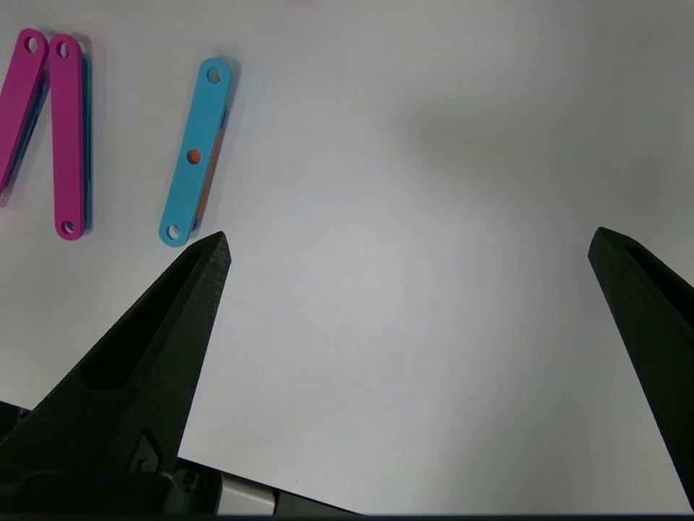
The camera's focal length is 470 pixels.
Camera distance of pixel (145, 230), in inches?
about 13.0 in
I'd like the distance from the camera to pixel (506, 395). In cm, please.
about 29.8 cm
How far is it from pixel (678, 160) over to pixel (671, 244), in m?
about 0.047 m
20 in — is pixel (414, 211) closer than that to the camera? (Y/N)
Y
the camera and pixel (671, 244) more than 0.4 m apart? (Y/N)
N
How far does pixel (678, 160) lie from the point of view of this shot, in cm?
about 25.3 cm
